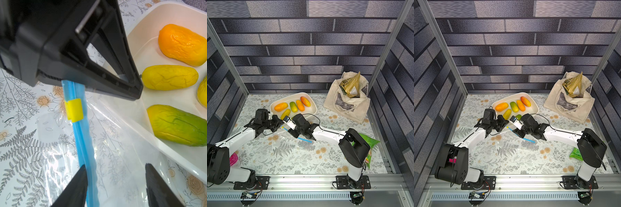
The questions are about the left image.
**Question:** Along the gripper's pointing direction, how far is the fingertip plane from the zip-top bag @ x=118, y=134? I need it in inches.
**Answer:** 4.2 inches

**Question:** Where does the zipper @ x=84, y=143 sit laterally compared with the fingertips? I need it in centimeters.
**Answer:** 2.3 centimeters to the left

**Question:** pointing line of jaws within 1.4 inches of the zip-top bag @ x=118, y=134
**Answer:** nope

